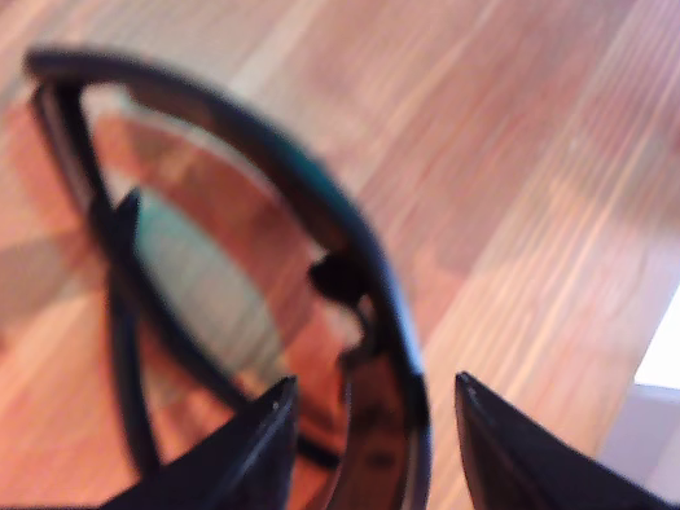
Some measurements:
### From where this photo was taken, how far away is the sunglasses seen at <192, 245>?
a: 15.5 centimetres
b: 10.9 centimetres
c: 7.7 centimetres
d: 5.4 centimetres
a

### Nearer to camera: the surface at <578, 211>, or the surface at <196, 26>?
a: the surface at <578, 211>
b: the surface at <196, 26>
b

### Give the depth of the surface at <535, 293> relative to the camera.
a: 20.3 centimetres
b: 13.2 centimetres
a

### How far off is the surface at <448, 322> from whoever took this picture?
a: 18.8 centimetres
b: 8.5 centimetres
a

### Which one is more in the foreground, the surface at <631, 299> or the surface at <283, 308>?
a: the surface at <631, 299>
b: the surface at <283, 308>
b

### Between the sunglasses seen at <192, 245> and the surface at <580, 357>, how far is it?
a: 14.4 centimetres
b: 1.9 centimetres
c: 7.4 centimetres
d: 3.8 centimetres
a

